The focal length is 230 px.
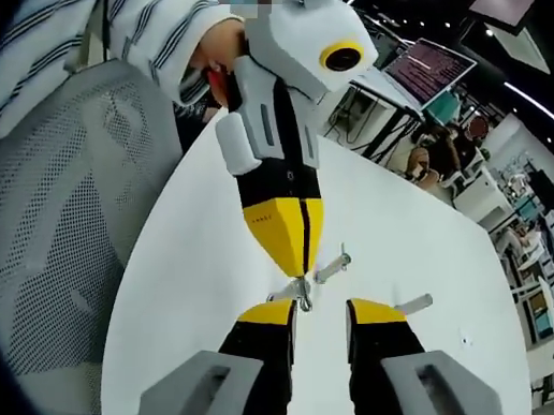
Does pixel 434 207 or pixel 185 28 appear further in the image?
pixel 434 207

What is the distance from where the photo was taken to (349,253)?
13.15 inches

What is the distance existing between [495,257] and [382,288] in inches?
31.29

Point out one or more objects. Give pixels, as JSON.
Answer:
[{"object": "cotter pin", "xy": [300, 294]}]

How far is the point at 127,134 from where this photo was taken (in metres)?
0.216

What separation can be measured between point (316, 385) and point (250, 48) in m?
0.304

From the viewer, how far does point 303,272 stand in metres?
0.122

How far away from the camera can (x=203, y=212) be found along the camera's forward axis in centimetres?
28.5

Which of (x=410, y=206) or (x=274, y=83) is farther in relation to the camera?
(x=410, y=206)

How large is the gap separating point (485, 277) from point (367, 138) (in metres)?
1.762

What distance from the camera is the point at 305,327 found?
0.237m

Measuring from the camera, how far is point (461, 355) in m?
0.262

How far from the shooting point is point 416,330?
27.8 cm

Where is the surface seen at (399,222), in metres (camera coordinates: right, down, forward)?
(0.264, 0.034, 0.442)

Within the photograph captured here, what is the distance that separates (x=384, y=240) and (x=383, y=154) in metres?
1.669

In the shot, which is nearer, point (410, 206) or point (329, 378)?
point (329, 378)

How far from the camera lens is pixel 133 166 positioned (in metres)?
0.241

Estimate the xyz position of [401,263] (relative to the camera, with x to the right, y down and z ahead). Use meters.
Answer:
(0.223, 0.105, 0.364)
